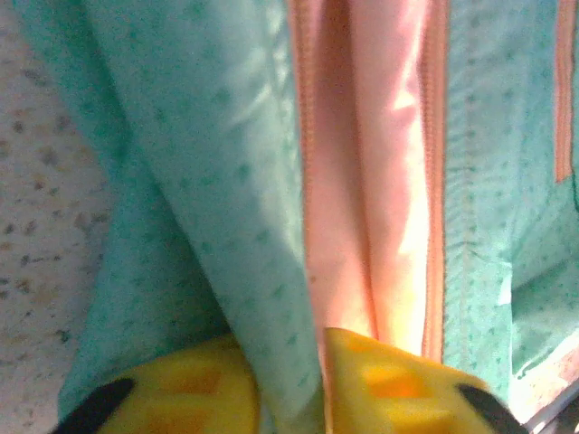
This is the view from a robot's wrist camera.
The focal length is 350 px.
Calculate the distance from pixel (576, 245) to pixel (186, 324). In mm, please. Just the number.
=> 166
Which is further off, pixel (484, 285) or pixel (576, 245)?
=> pixel (576, 245)
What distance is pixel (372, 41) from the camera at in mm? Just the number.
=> 80
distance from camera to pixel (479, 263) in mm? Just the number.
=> 111
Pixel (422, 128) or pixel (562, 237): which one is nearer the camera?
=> pixel (422, 128)
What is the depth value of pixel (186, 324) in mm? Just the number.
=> 81
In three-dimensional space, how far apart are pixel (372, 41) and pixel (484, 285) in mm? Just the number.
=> 84
